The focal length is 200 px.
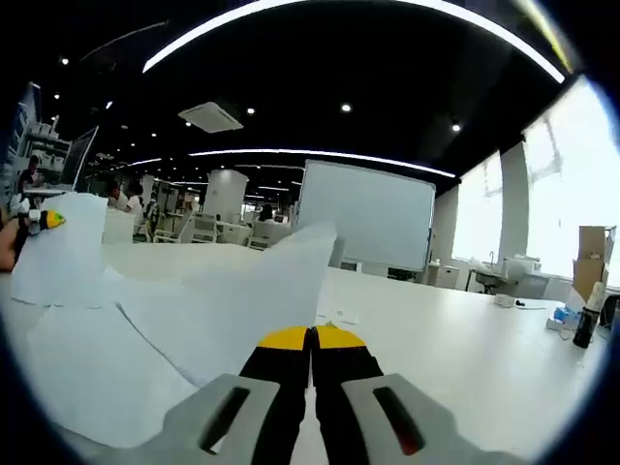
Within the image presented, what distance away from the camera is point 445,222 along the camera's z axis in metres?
4.144

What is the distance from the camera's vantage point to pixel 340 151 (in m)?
4.095

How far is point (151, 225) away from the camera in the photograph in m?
2.180

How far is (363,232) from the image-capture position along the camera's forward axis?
1.245 metres

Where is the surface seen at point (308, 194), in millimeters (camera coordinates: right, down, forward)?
(-11, -261, 1286)

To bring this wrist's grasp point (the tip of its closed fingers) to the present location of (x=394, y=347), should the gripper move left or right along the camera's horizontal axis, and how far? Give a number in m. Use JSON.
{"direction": "right", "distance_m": 0.122}

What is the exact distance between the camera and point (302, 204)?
1.287 m

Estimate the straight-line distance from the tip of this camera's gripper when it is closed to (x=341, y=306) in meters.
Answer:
0.332

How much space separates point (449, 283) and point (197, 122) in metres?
5.015

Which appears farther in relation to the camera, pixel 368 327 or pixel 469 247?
pixel 469 247

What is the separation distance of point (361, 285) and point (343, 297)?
0.200 meters

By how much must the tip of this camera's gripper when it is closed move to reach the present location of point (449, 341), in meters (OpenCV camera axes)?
(0.250, 0.145, 0.152)

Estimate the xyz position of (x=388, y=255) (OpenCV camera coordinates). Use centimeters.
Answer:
(49.8, 12.7, 122.3)

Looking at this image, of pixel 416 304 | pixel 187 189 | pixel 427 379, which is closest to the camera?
pixel 427 379

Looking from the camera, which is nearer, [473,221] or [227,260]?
[227,260]

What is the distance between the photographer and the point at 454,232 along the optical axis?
3.568 m

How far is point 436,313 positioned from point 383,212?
87.5 cm

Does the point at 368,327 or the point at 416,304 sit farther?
the point at 416,304

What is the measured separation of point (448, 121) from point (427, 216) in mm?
2231

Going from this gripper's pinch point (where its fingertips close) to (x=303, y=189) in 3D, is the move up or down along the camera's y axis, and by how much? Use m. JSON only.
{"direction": "up", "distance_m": 0.350}

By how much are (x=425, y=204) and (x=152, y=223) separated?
3100 millimetres

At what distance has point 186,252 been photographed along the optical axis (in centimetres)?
64.4

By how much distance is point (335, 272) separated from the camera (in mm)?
854

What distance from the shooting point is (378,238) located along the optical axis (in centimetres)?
123.3

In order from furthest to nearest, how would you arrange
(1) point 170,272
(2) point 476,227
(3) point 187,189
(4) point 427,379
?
(3) point 187,189 > (2) point 476,227 > (1) point 170,272 > (4) point 427,379

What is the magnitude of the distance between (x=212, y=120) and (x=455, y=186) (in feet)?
17.220

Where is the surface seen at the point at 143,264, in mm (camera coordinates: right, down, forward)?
(-416, 74, 381)
